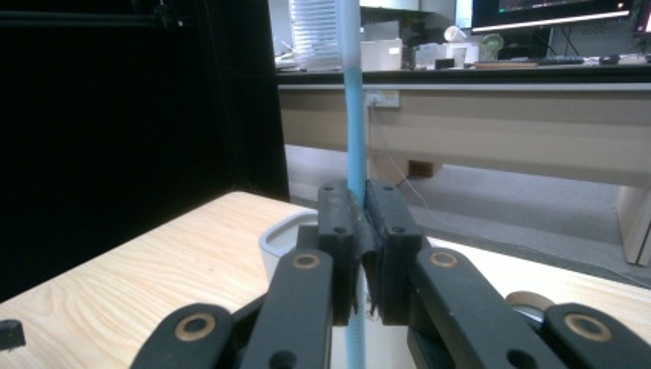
Seen from the camera, which is farther off, the surface at (82, 34) or the container at pixel (280, 237)? -> The more distant is the surface at (82, 34).
Determine the distance from the surface at (49, 311) to the container at pixel (280, 237). No need to be exact. -> They're about 32 centimeters apart.
For the log: distance between the surface at (82, 34) and the surface at (387, 269)? No need to be exact. -> Around 134 centimeters, point to point.
Which is farther from the spot the photo was taken from, the surface at (387, 269) or the surface at (151, 237)? -> the surface at (151, 237)
hey which is further back, the surface at (470, 69) or the surface at (175, 194) -> It's the surface at (175, 194).
depth of the surface at (49, 311)
No need to be exact. -> About 39 centimeters from the camera.
Find the depth of the surface at (43, 220). No need to be exact. -> About 103 centimeters from the camera.
how far is it the surface at (470, 69) to the surface at (175, 194)
No need to be exact. -> Around 120 centimeters.
